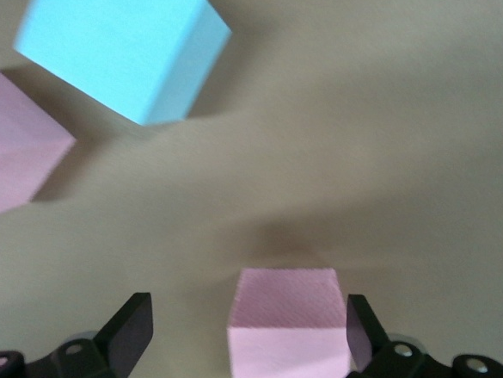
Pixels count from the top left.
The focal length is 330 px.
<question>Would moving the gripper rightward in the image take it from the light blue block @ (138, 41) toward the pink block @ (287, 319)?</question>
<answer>Yes</answer>
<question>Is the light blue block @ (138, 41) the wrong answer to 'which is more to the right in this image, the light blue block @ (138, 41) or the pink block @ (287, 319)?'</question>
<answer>Yes</answer>
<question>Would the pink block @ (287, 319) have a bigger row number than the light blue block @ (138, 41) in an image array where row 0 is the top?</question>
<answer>Yes</answer>
